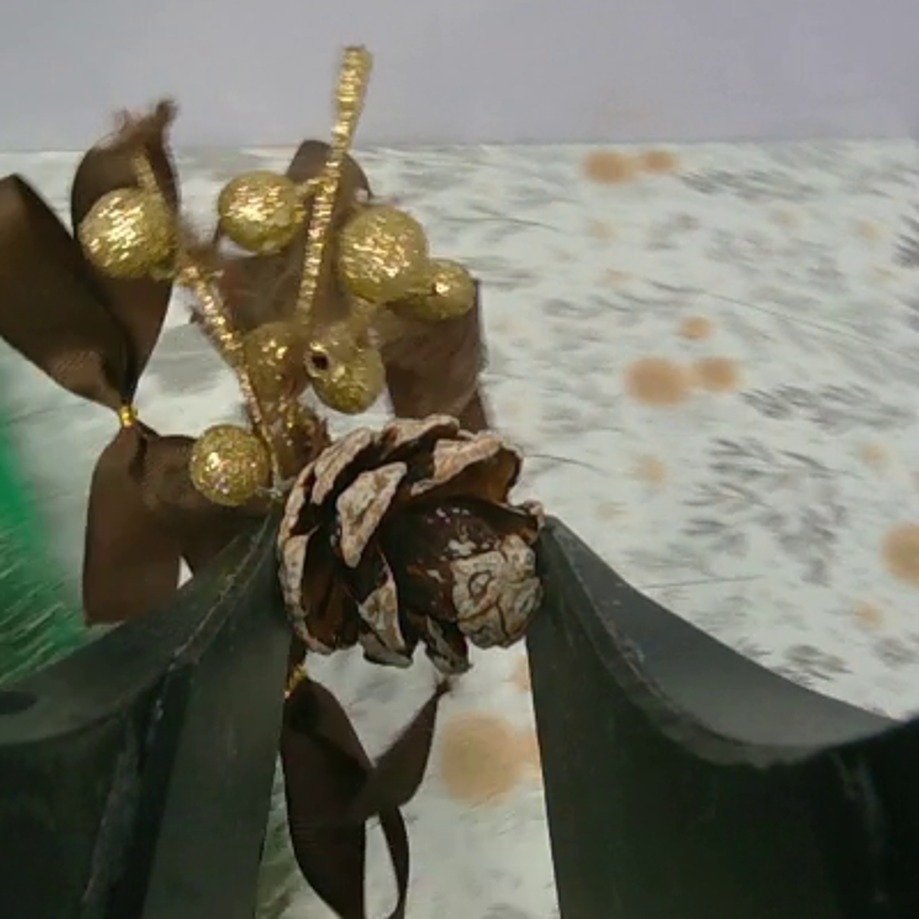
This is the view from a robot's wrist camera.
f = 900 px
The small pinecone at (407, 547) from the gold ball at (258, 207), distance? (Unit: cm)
6

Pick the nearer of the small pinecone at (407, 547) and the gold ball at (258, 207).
small pinecone

